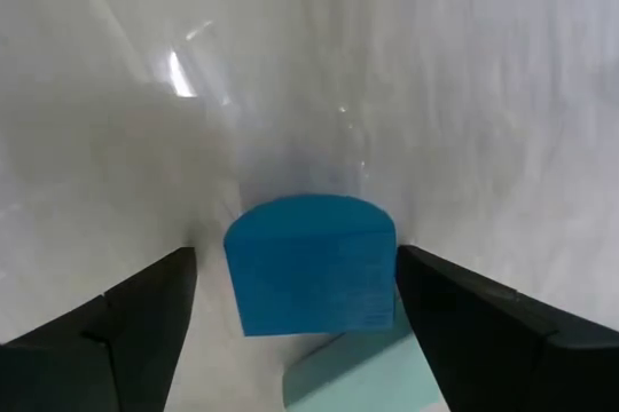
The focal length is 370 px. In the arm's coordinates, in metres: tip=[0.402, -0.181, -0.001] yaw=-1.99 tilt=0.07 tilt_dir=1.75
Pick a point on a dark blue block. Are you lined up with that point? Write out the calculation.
Dark blue block: pixel (310, 263)
Spot straight below the gripper: (306, 267)
Offset right in the image ≈ 0.000 m
Offset up in the image ≈ 0.010 m
Image right, in the arm's axes = (cos(yaw), sin(yaw)) = (cos(-1.99), sin(-1.99)) = (-0.407, -0.913)
Image up, in the arm's axes = (-sin(yaw), cos(yaw)) = (0.913, -0.407)
Move = offset right × image right + offset up × image up = 0.000 × (-0.407, -0.913) + 0.010 × (0.913, -0.407) = (0.009, -0.004) m
Target = tip + move = (0.402, -0.181) + (0.009, -0.004) = (0.411, -0.185) m
Length of the move = √(0.009² + (-0.004)²) = 0.010 m
Lined up (within 0.02 m)? 0.010 < 0.02, so yes
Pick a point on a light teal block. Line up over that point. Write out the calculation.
Light teal block: pixel (370, 372)
Spot straight below the gripper: (306, 267)
Offset right in the image ≈ 0.021 m
Offset up in the image ≈ -0.031 m
Image right, in the arm's axes = (cos(yaw), sin(yaw)) = (cos(-1.99), sin(-1.99)) = (-0.407, -0.913)
Image up, in the arm's axes = (-sin(yaw), cos(yaw)) = (0.913, -0.407)
Move = offset right × image right + offset up × image up = 0.021 × (-0.407, -0.913) + (-0.031) × (0.913, -0.407) = (-0.037, -0.007) m
Target = tip + move = (0.402, -0.181) + (-0.037, -0.007) = (0.365, -0.188) m
Length of the move = √((-0.037)² + (-0.007)²) = 0.038 m
Lined up before the move (within 0.02 m)? 0.038 ≥ 0.02, so no
